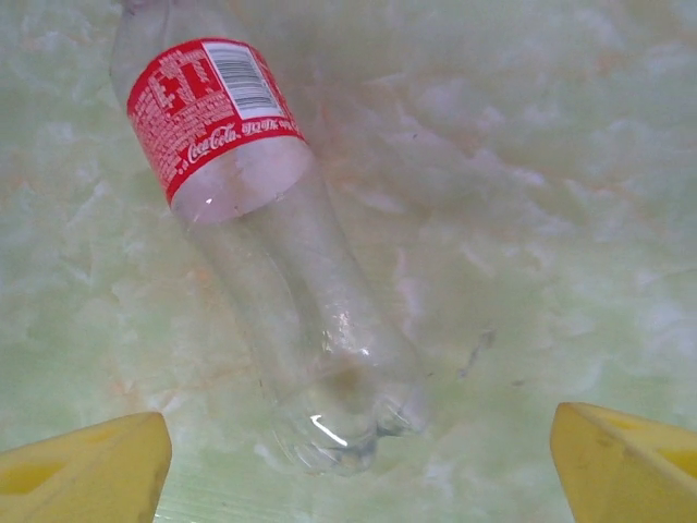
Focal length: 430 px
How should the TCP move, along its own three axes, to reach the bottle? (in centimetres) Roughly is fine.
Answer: left: 4 cm, up: 4 cm, forward: 8 cm
